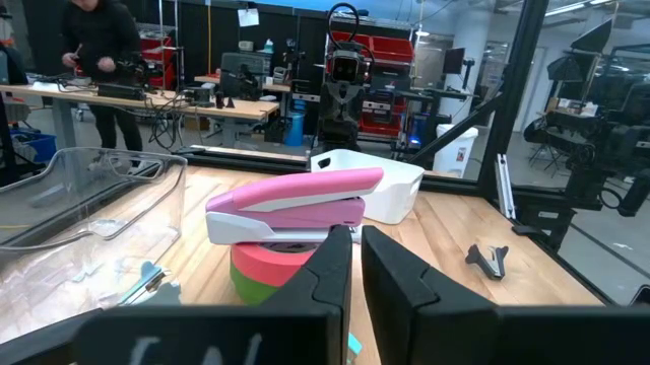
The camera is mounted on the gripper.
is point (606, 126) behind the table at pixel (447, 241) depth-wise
Yep
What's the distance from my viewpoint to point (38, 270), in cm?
33.5 centimeters
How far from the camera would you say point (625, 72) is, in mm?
738 millimeters
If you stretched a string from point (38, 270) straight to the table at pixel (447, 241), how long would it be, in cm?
53.7 centimeters
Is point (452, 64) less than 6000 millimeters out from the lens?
Yep
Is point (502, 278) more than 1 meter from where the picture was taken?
Nope
